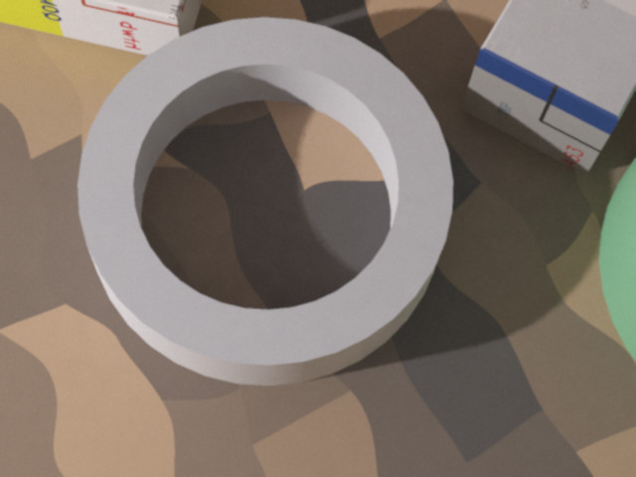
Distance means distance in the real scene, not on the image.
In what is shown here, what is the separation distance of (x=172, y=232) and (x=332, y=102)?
2.47 inches

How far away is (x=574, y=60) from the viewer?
1.204 ft

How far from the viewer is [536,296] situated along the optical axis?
0.385 meters

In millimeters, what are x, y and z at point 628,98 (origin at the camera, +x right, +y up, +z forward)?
(88, 39, 364)

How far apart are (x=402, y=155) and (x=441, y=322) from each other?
0.168ft

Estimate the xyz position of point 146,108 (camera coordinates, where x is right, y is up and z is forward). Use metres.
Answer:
(-0.050, 0.038, 0.375)

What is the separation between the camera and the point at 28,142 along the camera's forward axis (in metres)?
0.397

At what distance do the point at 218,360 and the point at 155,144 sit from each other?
7.4 cm

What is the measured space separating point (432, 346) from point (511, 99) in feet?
0.252

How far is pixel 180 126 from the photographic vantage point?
0.396 m

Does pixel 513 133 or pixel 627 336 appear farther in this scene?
pixel 513 133

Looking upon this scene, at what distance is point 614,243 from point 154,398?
140 millimetres

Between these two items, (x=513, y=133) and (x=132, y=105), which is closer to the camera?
(x=132, y=105)

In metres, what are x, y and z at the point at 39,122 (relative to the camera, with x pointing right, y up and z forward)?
(-0.086, 0.036, 0.399)

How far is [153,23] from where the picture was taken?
0.386 meters

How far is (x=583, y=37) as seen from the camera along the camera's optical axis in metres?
0.370

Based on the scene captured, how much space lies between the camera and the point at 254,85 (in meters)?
0.395

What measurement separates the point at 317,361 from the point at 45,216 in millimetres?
97

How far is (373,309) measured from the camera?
35.7 centimetres

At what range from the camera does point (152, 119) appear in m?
0.374
